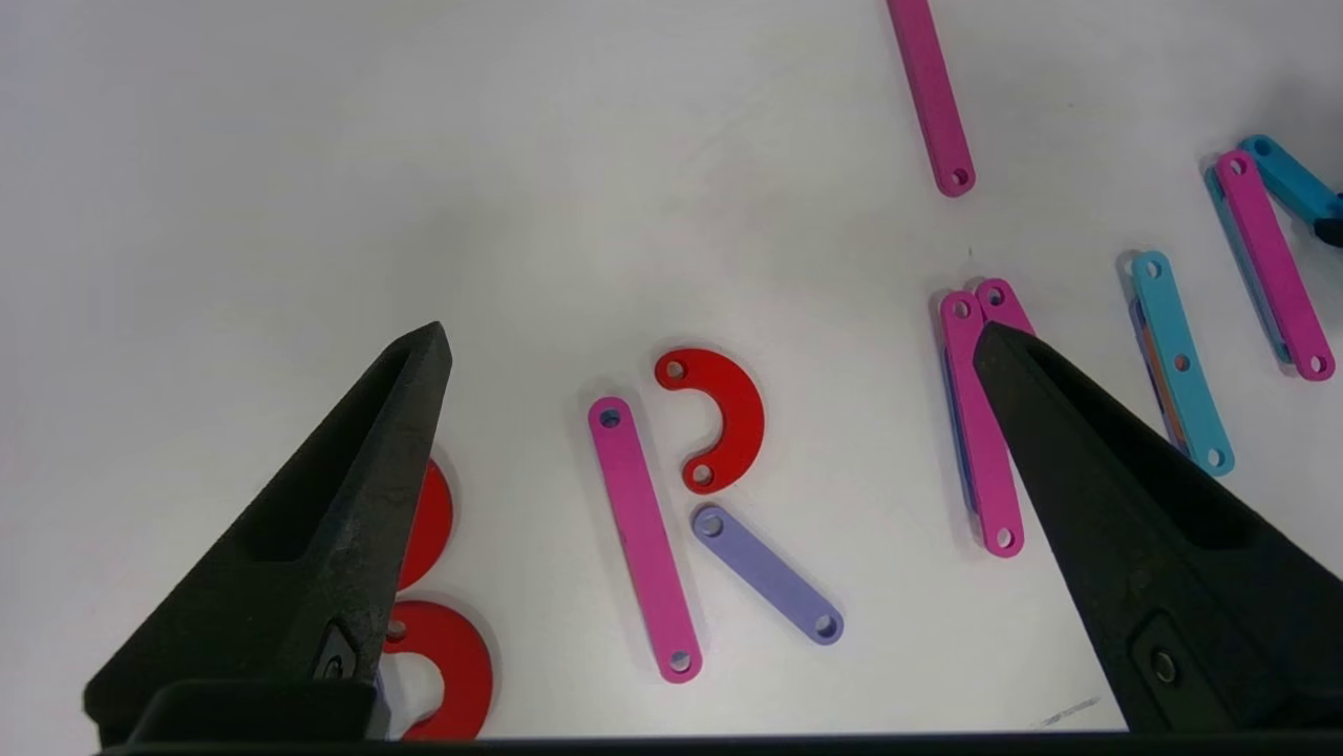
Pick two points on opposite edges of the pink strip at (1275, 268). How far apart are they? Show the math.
Real size ≈ 13.0 cm
Endpoints: (1228, 152), (1320, 380)
Apparent size = √((1320 - 1228)² + (380 - 152)²) = 246 px
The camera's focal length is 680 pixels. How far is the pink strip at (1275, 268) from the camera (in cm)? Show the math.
Depth = focal length × real size / apparent size = 680 × 13.0 / 246 = 35.9 cm
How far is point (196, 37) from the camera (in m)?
0.317
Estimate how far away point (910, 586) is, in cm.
32.6
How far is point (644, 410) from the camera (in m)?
0.319
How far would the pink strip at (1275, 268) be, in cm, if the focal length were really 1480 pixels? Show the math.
Depth = focal length × real size / apparent size = 1480 × 13.0 / 246 = 78.2 cm
